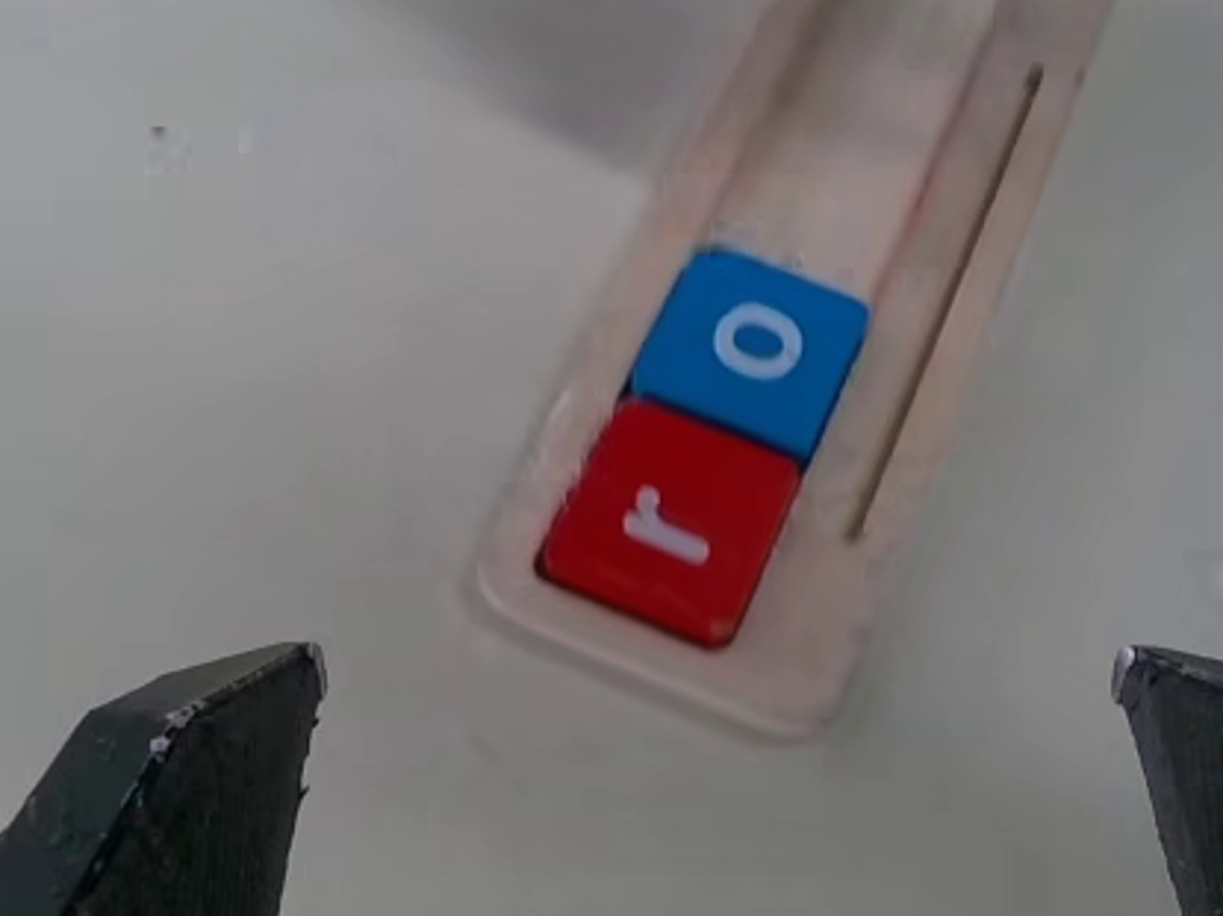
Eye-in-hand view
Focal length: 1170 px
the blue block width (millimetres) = 31
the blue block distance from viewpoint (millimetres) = 186
